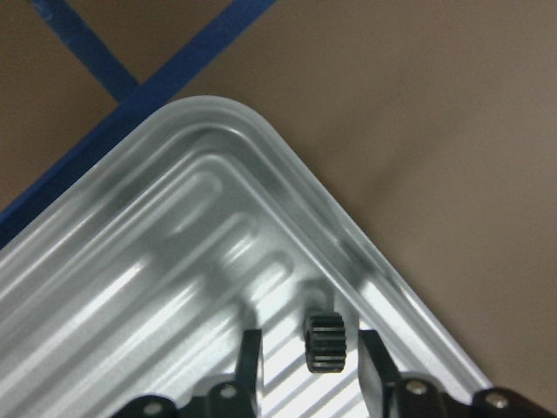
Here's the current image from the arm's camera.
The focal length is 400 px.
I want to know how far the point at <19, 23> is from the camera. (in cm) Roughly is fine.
roughly 14 centimeters
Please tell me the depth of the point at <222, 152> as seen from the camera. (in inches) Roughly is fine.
roughly 6 inches
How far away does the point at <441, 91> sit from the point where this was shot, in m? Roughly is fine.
roughly 0.15 meters
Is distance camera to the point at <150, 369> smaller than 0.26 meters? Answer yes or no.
yes
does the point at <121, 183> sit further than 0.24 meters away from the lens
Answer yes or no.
no
